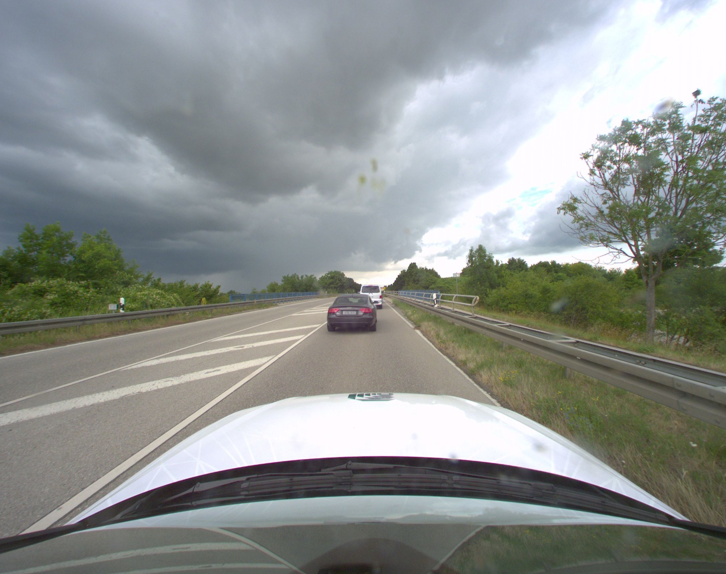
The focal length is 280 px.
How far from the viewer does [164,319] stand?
13436 mm

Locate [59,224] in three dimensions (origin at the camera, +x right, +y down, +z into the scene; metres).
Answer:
(-16.13, -3.28, 15.00)

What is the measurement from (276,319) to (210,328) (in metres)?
3.77

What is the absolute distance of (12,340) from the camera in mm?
7784

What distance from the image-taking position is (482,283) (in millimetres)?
21063

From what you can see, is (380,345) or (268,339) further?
(268,339)

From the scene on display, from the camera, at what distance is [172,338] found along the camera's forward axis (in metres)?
9.30

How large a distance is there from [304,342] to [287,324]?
4.79 meters

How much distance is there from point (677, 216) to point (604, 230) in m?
1.56

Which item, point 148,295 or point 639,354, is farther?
point 148,295

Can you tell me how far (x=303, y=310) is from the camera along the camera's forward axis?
20.6 metres

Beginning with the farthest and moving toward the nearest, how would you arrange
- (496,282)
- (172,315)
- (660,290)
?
(496,282)
(172,315)
(660,290)

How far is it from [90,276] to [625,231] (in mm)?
22905

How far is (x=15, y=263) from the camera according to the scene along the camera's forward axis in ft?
44.1

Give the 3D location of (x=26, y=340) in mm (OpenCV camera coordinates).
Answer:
(-9459, 1492, 7943)

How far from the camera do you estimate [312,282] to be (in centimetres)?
5672

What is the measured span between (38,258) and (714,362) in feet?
82.1

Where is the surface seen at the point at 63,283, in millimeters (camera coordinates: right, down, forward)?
(-14377, -150, 13565)

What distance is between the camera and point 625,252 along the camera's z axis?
8061mm

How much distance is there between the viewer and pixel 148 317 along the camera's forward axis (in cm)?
1232

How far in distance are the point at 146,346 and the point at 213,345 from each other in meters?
2.01

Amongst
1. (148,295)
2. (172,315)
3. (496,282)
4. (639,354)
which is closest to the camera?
(639,354)

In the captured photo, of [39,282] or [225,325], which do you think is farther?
[39,282]
